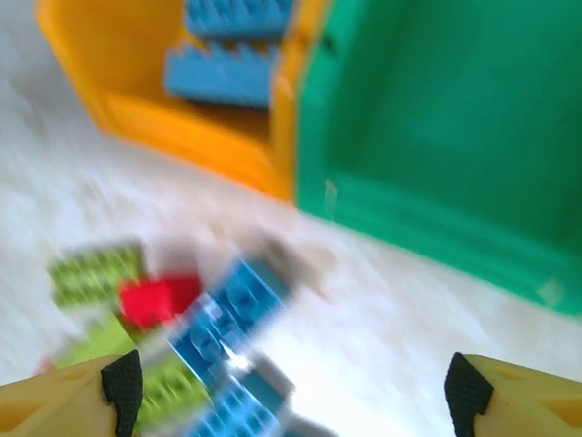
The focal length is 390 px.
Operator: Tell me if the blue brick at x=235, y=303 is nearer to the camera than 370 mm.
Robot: Yes
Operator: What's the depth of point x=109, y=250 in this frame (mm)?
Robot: Roughly 245 mm.
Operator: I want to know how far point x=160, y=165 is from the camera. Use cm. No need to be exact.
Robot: Maybe 23 cm.
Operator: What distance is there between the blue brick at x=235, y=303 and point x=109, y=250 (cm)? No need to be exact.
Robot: It comes to 10 cm.
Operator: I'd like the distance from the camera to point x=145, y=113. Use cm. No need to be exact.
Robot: Depth: 18 cm.
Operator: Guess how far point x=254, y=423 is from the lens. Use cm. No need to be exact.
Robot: About 20 cm from the camera.
